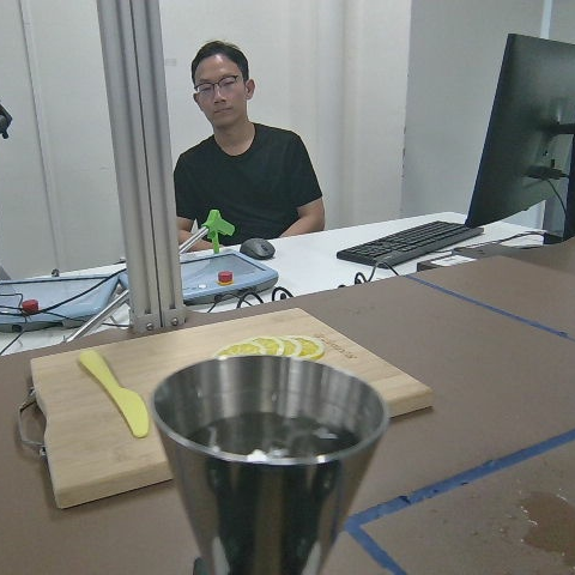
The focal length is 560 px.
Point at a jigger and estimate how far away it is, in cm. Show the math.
Position in the image: (267, 473)
Edge pixels: (170, 464), (369, 464)
Size in pixels = 369 - 170 = 199 px
Physical size ≈ 3.7 cm
Distance from the camera = focal length * physical size / size in pixels = 560 * 3.7 / 199 = 10.4 cm
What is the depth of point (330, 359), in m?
0.562
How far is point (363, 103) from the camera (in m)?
2.479
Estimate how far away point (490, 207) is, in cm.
99.9
